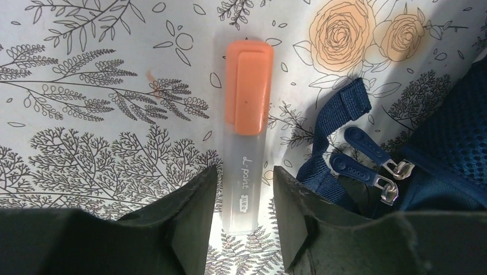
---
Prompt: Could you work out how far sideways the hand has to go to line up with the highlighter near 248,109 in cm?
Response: right: 0.4

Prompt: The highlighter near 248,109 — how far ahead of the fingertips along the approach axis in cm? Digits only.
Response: 1.0

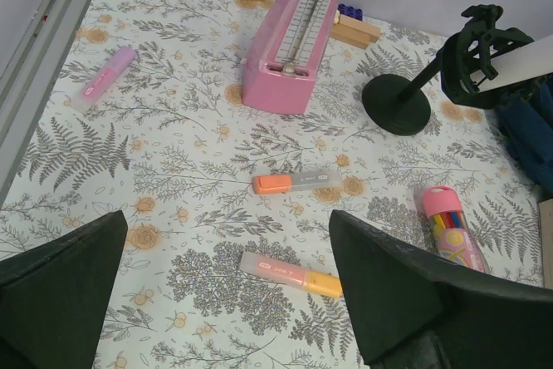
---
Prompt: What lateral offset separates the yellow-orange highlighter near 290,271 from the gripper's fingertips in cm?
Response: right: 7.1

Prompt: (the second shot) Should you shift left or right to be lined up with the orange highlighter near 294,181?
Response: right

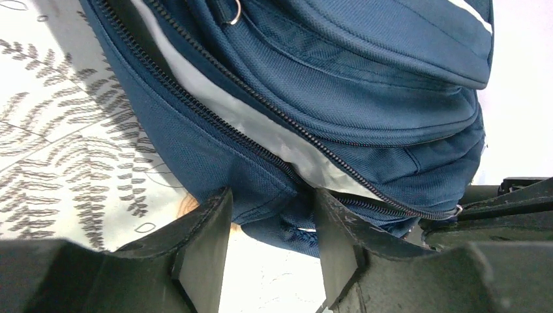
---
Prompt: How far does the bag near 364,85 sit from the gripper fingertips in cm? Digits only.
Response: 7.4

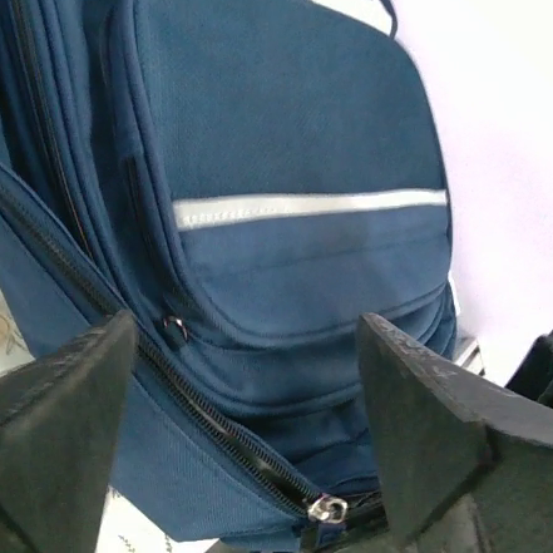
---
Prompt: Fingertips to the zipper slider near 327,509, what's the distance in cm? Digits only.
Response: 8.7

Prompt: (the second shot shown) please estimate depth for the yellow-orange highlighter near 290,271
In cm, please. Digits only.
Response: 39.9

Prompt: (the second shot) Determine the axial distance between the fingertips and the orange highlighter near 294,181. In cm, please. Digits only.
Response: 20.3

